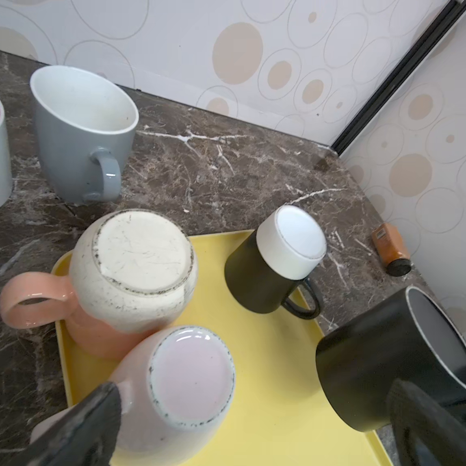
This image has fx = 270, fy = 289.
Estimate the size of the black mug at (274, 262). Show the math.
True size ≈ 12.0 cm
Opposite edges: (270, 312), (280, 207)
Size in the image = √((280 - 270)² + (312 - 207)²) = 105 px
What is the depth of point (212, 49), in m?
0.501
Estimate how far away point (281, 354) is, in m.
0.318
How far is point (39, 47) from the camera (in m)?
0.396
